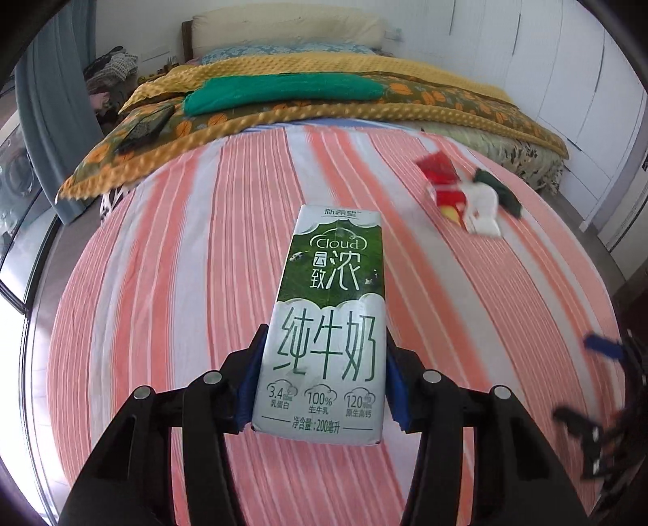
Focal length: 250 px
Depth check: which is nearer the camera, the bed near (432, 96) or the surface at (324, 186)? Reply in plain English.
Looking at the bed near (432, 96) and the surface at (324, 186), the camera sits closer to the surface at (324, 186).

Need the closer of the striped cloth near (169, 259) and the milk carton near (330, 324) to the camera. Reply in plain English.
Of the two, the striped cloth near (169, 259) and the milk carton near (330, 324), the one nearest the camera is the milk carton.

Quick one: depth of the surface at (338, 344)? Reply in plain English.
The z-distance from the camera to the surface at (338, 344) is 9cm.

does the surface at (300, 244) exceed 20cm in distance from the camera
Answer yes or no.
No

Which would the camera see as farther away: the surface at (321, 484) or the surface at (450, 207)? Reply in plain English.
Between the surface at (321, 484) and the surface at (450, 207), the greater distance from the camera belongs to the surface at (450, 207).

The surface at (374, 221) closer than the surface at (201, 155)? Answer yes or no.
Yes

